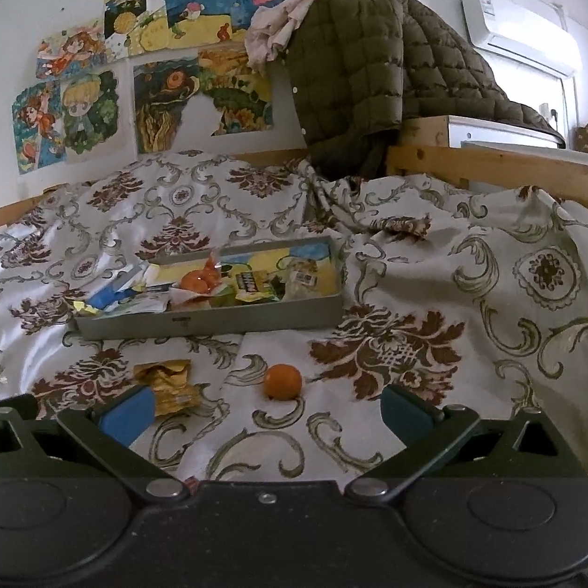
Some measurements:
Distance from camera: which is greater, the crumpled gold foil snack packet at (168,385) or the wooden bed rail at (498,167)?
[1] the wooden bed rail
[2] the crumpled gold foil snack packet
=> [1]
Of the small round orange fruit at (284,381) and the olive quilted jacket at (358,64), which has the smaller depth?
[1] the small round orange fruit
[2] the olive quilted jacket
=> [1]
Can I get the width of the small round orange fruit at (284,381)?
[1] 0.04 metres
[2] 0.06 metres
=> [1]
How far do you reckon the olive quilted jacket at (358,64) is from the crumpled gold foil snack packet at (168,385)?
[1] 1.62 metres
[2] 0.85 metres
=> [2]
